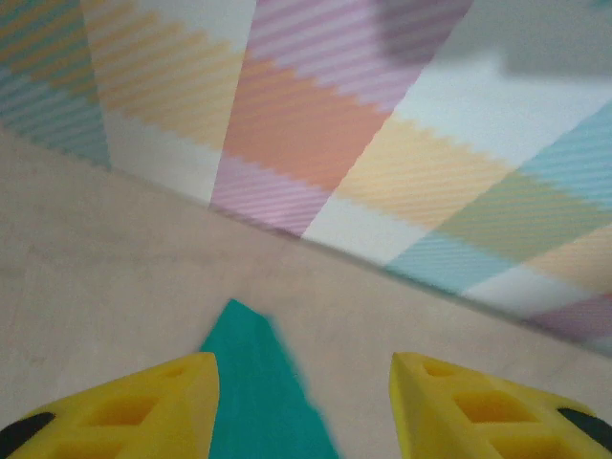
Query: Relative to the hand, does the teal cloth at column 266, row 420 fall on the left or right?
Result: Left
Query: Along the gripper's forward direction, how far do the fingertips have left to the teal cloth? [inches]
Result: About 4.6 inches
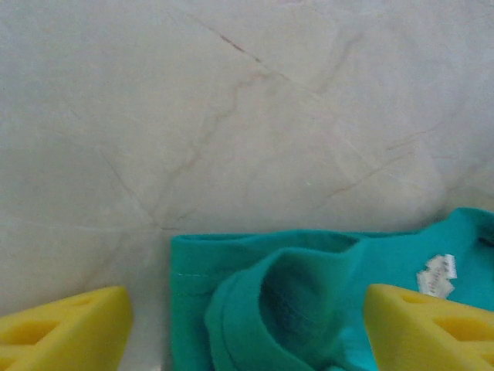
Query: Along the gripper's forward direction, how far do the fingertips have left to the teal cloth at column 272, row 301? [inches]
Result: About 0.3 inches
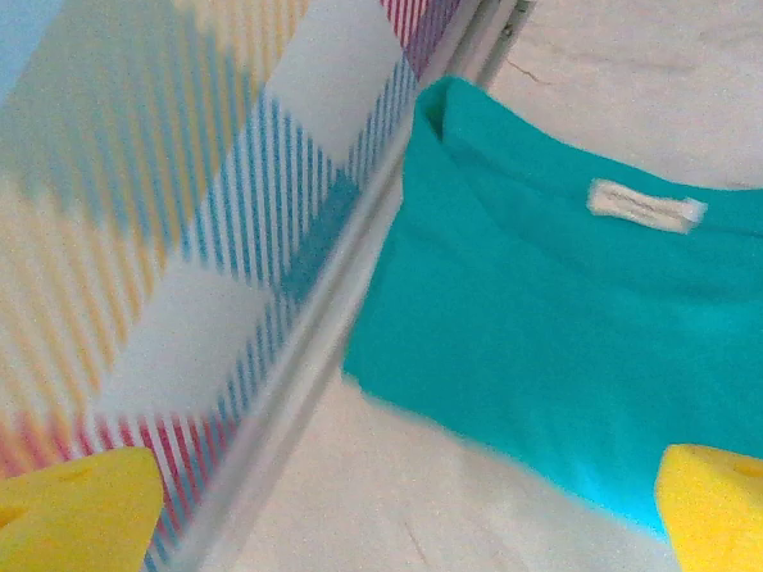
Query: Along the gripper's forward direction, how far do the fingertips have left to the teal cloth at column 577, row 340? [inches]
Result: About 4.1 inches
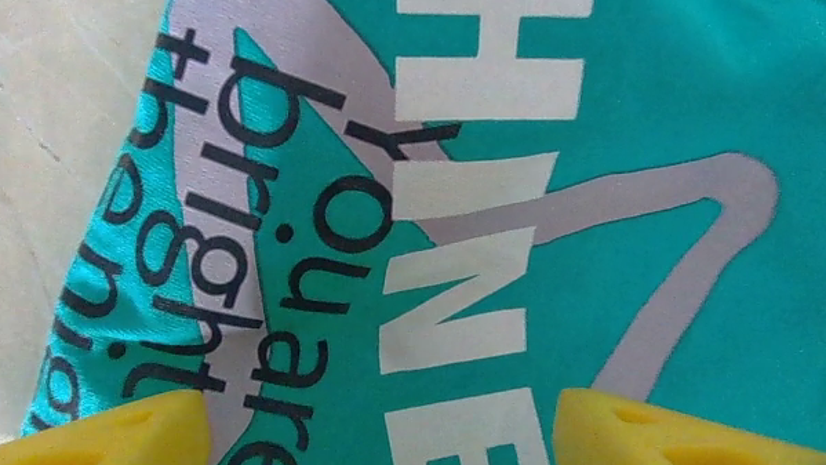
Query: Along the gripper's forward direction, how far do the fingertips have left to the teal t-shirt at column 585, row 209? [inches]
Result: About 1.4 inches
